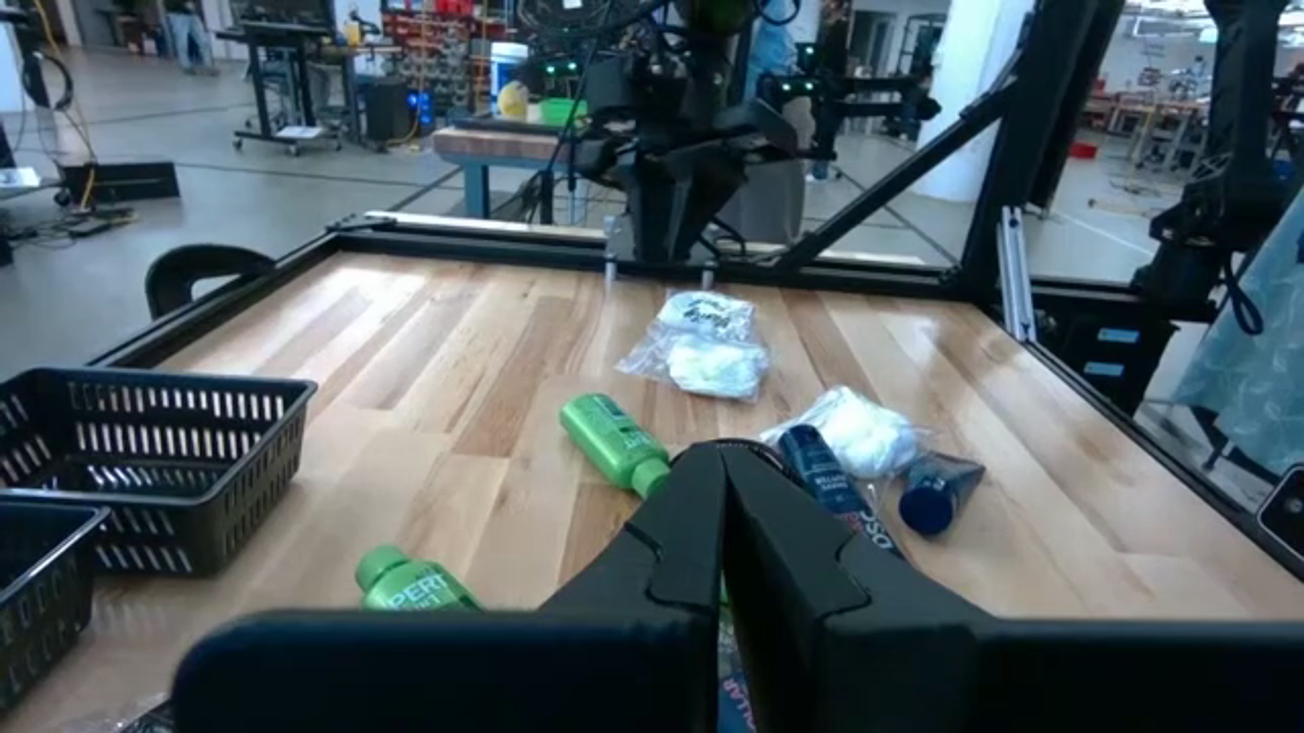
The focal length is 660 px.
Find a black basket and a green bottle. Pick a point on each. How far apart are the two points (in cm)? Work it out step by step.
Black basket: at (159, 446), depth ≈ 37.1 cm
Green bottle: at (626, 455), depth ≈ 38.1 cm
Offset across the image ≈ 26.4 cm
Depth offset = 38.1 - 37.1 = 1.0 cm
Distance = √(offset across the image² + depth offset²) = √(26.4² + 1.0²) = 26.4 cm
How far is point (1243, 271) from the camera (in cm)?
76.1
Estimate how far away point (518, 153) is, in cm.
167.0
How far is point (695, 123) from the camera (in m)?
0.47
